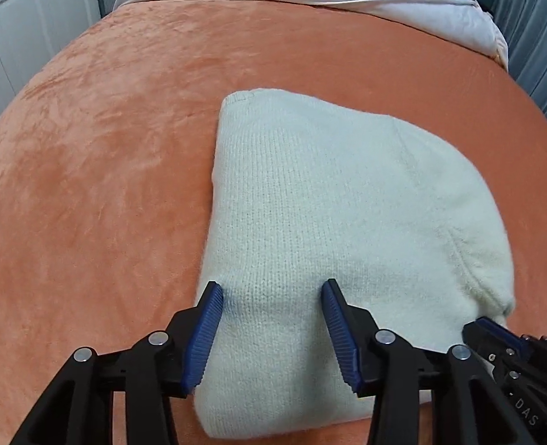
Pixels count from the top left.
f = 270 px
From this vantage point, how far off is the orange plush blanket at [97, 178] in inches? 8.4 inches
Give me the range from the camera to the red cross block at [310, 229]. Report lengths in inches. I can't answer that: there isn't a red cross block in the photo.
